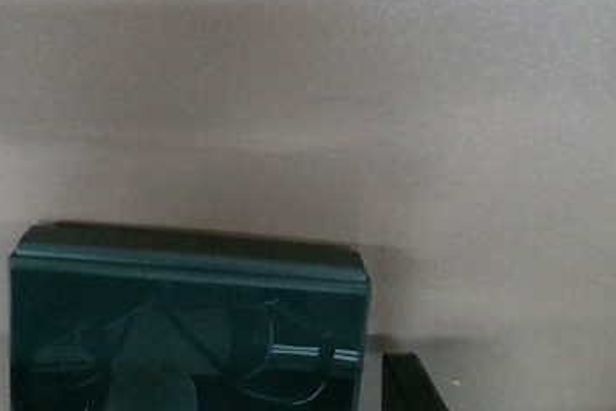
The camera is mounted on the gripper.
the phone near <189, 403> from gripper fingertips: 2.7 centimetres.
